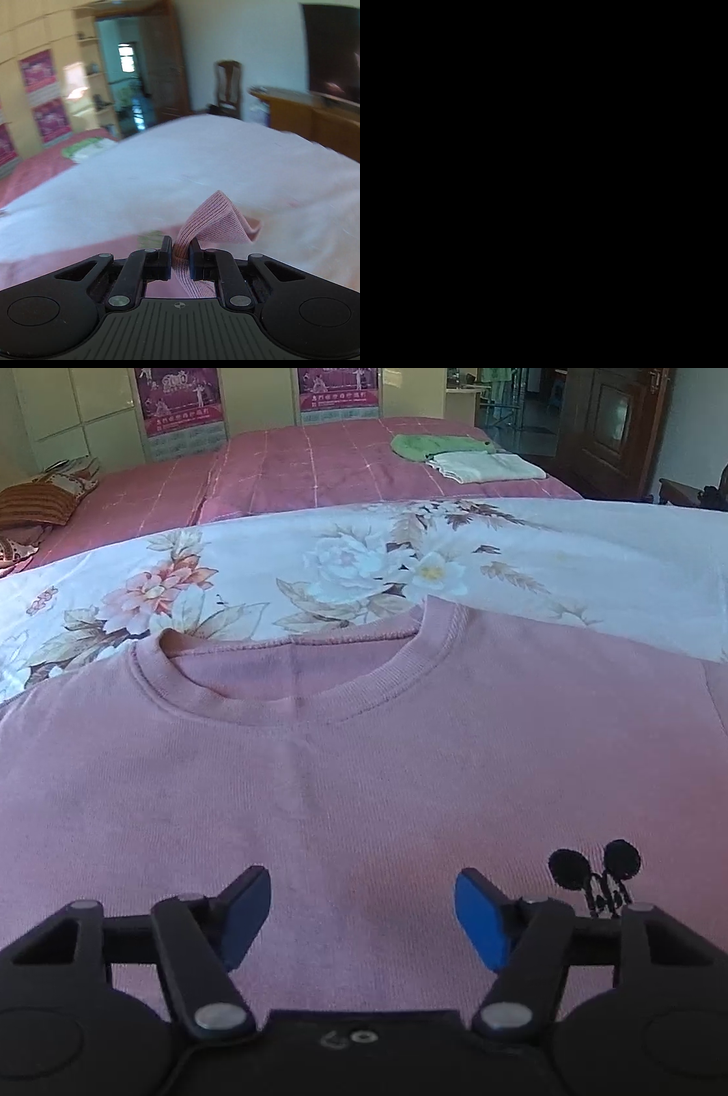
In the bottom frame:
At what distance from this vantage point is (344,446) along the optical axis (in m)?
1.387

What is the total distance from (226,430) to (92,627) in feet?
7.313

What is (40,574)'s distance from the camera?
38.6 centimetres

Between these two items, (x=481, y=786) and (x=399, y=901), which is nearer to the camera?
(x=399, y=901)

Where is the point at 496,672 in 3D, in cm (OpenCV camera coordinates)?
(7.5, -3.4, 26.5)

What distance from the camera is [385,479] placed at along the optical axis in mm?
1133

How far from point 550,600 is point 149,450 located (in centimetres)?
241.2

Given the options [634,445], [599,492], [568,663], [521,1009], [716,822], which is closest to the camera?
[521,1009]

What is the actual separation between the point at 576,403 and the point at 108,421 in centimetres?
288.8

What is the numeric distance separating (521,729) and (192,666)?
18.8cm

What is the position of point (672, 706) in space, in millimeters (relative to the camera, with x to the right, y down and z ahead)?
(181, -18, 245)

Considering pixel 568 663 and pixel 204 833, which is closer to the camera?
pixel 204 833

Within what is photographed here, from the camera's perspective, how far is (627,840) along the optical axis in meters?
0.193

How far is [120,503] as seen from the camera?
4.410 ft

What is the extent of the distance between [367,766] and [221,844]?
0.076 m

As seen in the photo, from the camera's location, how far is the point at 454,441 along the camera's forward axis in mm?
1319

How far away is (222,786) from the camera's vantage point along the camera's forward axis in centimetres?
22.4

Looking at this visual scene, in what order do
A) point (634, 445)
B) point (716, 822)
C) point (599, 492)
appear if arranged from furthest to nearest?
point (599, 492) → point (634, 445) → point (716, 822)

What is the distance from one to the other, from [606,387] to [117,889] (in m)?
3.469

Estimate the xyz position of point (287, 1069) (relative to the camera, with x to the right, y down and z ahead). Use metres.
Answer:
(-0.009, 0.040, 0.048)

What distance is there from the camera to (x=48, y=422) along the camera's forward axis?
64.89 inches

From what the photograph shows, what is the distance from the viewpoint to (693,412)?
177.3cm

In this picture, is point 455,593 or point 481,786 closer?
point 481,786
